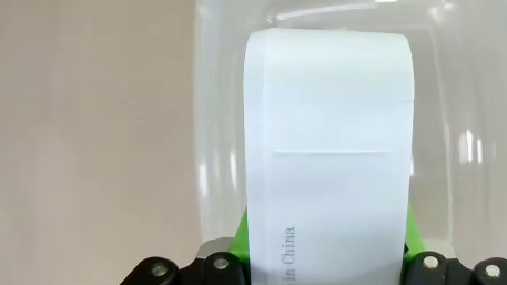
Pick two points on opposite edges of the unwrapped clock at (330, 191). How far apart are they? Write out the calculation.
Actual span ≈ 4.2 cm
Endpoints: (246, 191), (408, 191)
Span in the image = 408 - 246 = 162 px
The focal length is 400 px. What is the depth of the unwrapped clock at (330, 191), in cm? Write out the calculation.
Distance from the camera = focal length * actual span / span in the image = 400 * 4.2 / 162 = 10.4 cm
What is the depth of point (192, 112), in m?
0.325
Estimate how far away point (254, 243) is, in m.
0.102
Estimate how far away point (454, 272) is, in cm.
9.9
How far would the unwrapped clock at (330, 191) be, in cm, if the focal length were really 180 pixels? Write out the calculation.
Distance from the camera = focal length * actual span / span in the image = 180 * 4.2 / 162 = 4.7 cm
